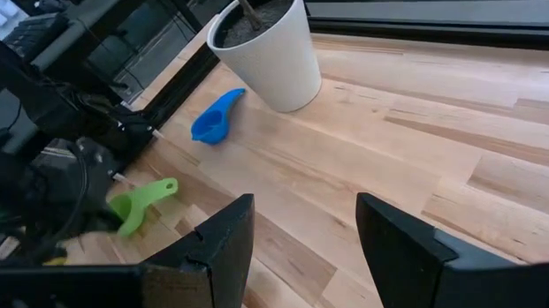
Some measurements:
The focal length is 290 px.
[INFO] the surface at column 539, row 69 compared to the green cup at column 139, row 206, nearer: the surface at column 539, row 69
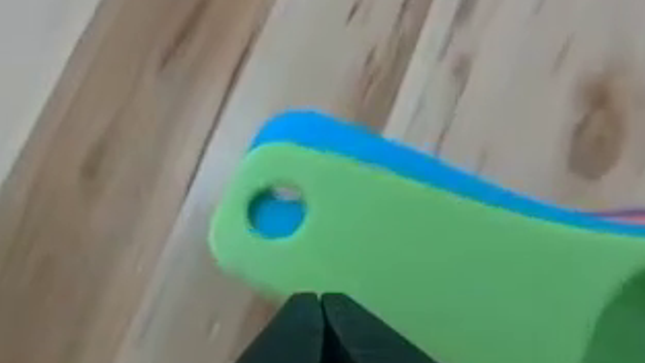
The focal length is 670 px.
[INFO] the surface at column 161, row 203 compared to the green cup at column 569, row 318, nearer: the green cup at column 569, row 318
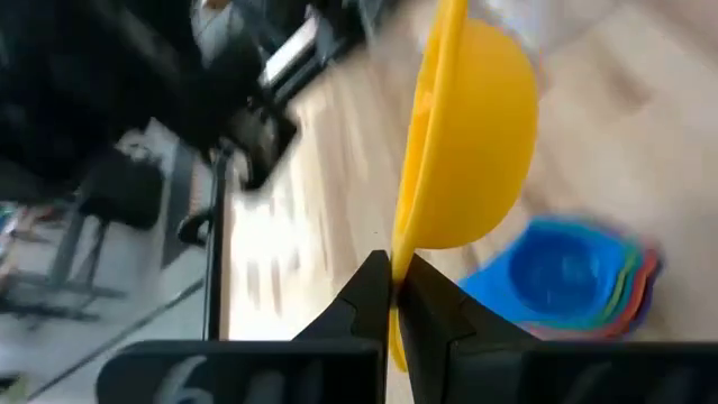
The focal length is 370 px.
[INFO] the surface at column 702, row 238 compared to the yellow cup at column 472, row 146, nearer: the yellow cup at column 472, row 146
